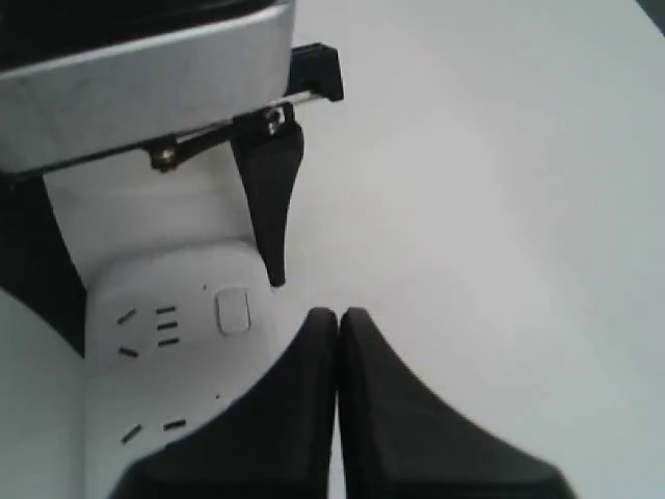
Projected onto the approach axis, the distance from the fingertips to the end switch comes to 8.1 cm.
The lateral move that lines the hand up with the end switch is 4.0 cm to the left.
